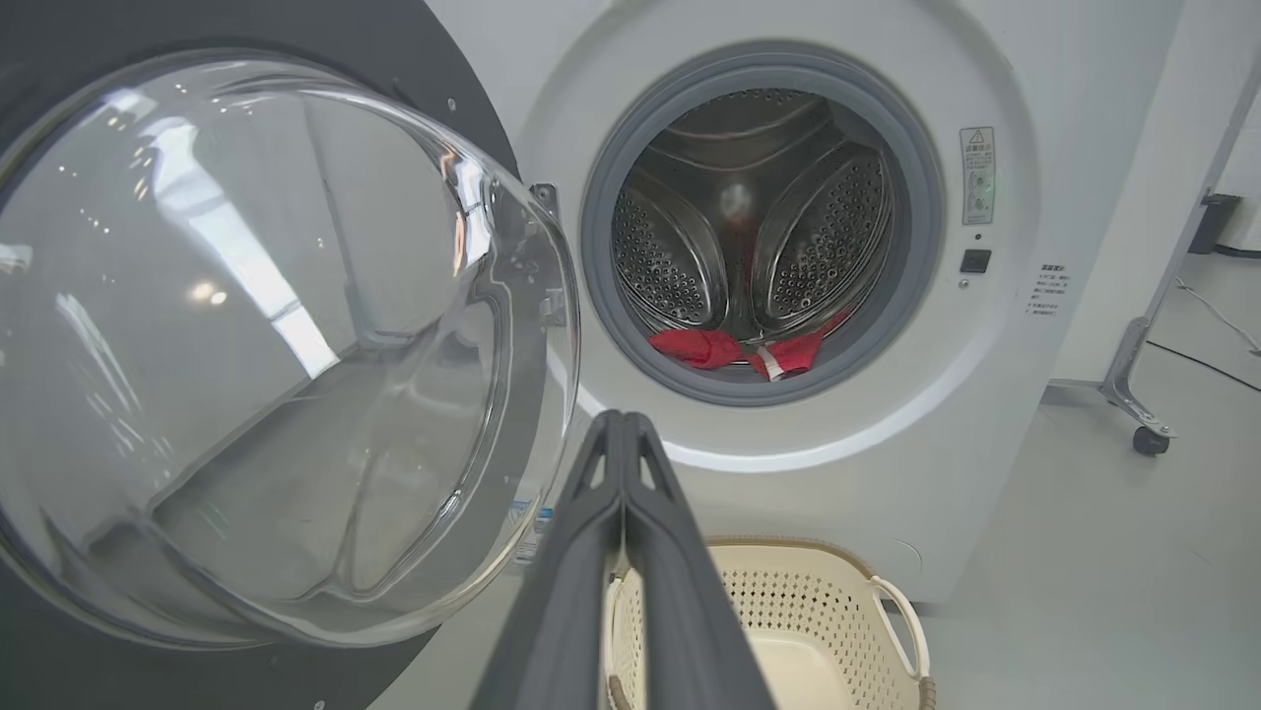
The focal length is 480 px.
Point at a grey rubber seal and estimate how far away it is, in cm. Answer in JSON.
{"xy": [768, 65], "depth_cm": 38.6}
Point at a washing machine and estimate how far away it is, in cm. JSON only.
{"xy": [821, 171], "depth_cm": 71.7}
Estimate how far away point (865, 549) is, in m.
0.59
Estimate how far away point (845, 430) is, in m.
0.53
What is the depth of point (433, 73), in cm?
29.8
